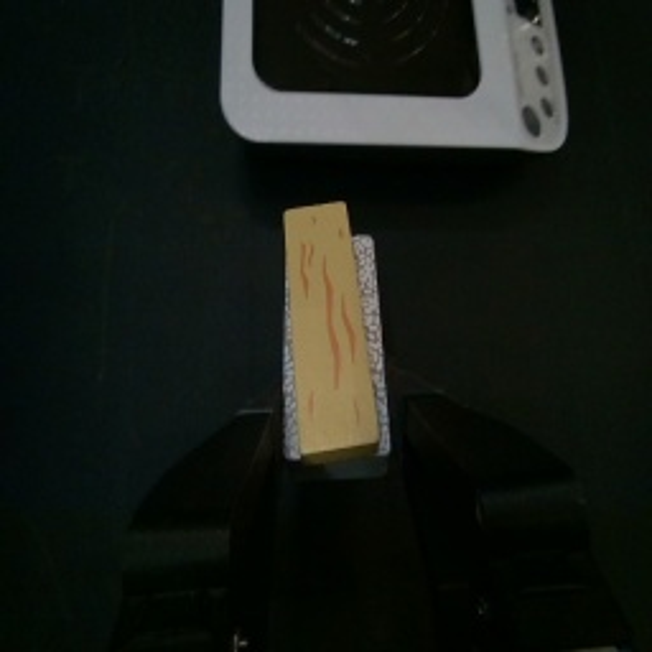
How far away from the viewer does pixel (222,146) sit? Approx. 16.5 cm
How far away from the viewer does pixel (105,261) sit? Approx. 15.4 cm
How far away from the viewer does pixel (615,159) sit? Approx. 17.9 cm
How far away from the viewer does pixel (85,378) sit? Approx. 14.6 cm
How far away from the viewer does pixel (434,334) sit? Approx. 15.8 cm
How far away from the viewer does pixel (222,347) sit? Approx. 15.1 cm
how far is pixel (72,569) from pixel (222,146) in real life Approx. 13.0 cm
